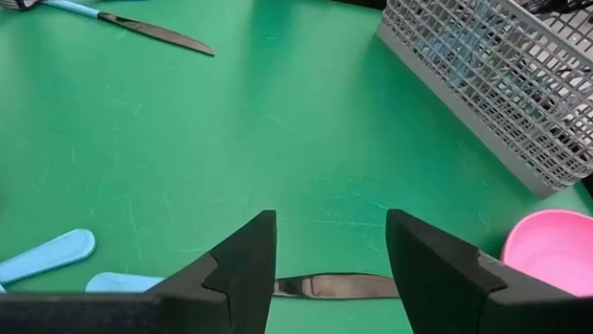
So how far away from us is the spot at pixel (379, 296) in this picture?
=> 0.255 meters
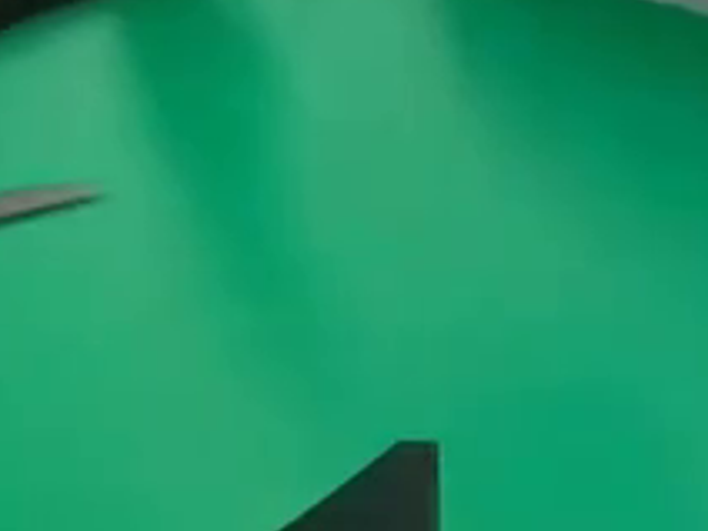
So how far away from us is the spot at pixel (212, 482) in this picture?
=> 0.371 meters
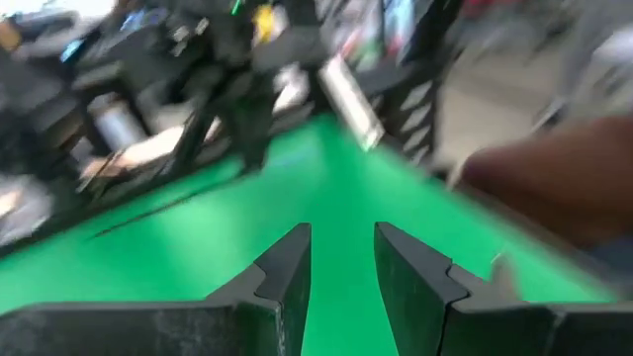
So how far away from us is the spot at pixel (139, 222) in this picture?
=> 0.374 meters
